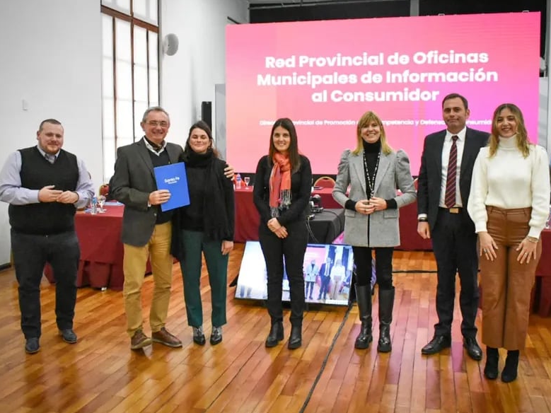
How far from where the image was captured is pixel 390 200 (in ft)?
11.8

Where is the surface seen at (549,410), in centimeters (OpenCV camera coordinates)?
(136, 101, 292)

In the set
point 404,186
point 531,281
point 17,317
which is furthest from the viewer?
point 17,317

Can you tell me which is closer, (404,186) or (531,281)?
(531,281)

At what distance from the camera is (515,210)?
307 cm

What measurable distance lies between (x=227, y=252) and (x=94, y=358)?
1.04m

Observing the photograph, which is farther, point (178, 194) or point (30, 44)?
point (30, 44)

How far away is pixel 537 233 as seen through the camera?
9.82 feet

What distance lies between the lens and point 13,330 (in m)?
4.25

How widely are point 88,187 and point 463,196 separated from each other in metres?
2.36

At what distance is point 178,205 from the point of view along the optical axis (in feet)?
11.7

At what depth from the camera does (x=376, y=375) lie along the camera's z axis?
134 inches

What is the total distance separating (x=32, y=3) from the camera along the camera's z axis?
671cm

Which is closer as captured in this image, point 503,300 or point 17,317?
point 503,300

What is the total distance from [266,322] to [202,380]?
1223mm

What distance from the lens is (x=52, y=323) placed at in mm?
4395

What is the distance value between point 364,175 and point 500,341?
123 cm

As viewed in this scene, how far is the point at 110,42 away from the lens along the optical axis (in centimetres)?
855

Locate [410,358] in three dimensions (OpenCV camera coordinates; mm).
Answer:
(844, 947, 3697)

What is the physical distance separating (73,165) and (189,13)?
298 inches

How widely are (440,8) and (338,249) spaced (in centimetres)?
964

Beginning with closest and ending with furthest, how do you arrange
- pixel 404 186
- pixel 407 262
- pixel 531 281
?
pixel 531 281
pixel 404 186
pixel 407 262

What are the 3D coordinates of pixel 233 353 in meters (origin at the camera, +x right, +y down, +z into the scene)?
(-0.26, 0.93, 3.78)
